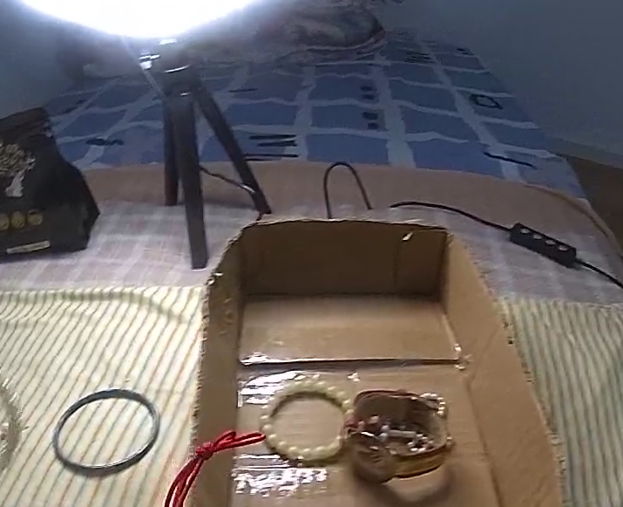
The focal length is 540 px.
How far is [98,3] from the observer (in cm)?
39.3

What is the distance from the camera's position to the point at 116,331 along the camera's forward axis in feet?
1.266

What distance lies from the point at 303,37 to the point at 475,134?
0.496 m

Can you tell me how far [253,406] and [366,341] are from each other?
97 mm

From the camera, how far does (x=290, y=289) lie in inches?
16.32

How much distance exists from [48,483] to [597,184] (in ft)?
5.597

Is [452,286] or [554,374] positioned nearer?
[554,374]

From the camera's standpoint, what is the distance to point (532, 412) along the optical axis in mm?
260

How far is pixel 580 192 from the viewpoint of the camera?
2.182 ft

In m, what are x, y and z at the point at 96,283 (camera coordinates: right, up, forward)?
(-0.186, -0.022, 0.443)

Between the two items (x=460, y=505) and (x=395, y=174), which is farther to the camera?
(x=395, y=174)

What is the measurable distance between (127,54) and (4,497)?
3.629 feet

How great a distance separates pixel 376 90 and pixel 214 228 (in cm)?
60.4

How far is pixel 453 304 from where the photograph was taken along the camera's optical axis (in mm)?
386

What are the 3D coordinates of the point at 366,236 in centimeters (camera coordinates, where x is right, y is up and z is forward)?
(4.1, 1.3, 40.3)

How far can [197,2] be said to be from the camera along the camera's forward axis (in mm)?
400

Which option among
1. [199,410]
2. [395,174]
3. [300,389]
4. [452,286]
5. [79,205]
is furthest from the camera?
[395,174]

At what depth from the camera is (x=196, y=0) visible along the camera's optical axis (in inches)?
15.68

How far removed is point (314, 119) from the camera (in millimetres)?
849

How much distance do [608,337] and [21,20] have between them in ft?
3.881

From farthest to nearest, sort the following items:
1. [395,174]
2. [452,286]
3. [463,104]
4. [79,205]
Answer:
[463,104] > [395,174] > [79,205] > [452,286]

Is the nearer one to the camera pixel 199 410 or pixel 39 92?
pixel 199 410

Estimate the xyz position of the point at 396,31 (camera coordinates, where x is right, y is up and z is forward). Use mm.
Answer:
(286, 688, 1548)
